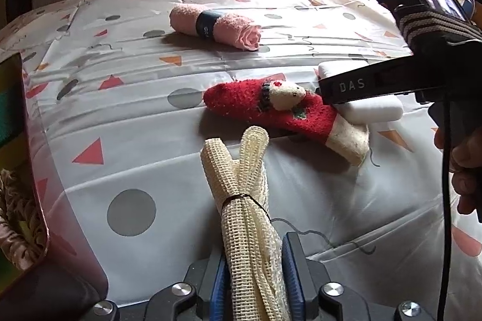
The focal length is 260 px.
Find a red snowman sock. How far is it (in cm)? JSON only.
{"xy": [283, 109], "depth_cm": 18.7}
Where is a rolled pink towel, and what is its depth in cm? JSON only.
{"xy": [216, 24], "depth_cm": 26.3}
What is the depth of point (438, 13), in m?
0.093
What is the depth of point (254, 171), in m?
0.116
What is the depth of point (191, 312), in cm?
6.9
